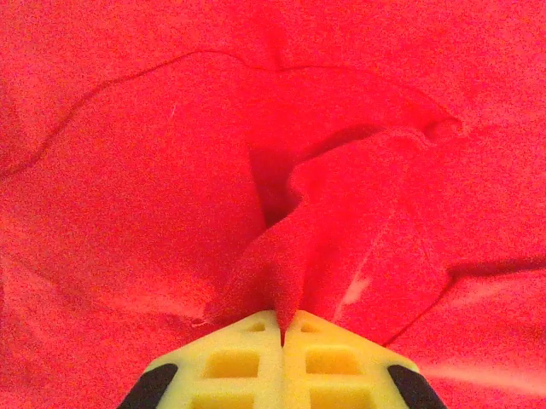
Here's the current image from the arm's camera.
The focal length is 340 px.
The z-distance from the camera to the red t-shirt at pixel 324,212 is 135 mm.
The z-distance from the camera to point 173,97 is 133 mm.
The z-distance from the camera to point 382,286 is 144 mm.
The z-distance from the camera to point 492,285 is 149 mm.
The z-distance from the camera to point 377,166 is 134 mm.
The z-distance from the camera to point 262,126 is 136 mm.
